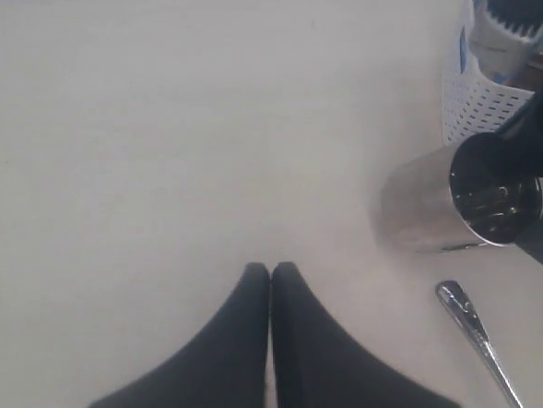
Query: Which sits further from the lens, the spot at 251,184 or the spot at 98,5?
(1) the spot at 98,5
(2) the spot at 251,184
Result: 1
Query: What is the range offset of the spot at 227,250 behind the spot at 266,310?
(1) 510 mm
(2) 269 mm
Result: 2
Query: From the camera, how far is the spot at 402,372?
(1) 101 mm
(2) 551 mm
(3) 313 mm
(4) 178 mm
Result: 3
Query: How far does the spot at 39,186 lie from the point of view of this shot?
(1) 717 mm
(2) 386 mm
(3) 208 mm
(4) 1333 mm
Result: 2
